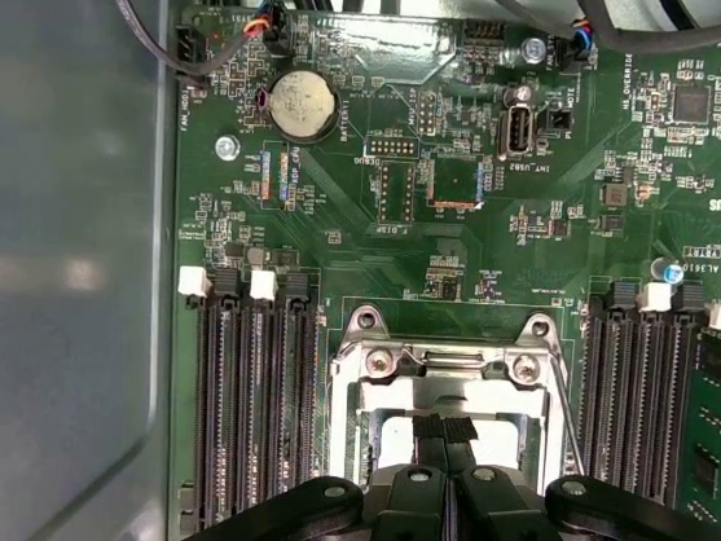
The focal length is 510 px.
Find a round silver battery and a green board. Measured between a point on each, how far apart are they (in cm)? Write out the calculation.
Round silver battery: pixel (303, 101), depth ≈ 15.4 cm
Green board: pixel (388, 245), depth ≈ 16.4 cm
Difference across the image ≈ 5.0 cm
Depth difference = 16.4 − 15.4 = 1.0 cm
Straight-line distance = √(difference across the image² + depth difference²) = √(5.0² + 1.0²) = 5.1 cm
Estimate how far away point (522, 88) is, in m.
0.150
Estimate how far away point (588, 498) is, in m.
0.103
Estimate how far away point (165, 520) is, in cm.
16.7
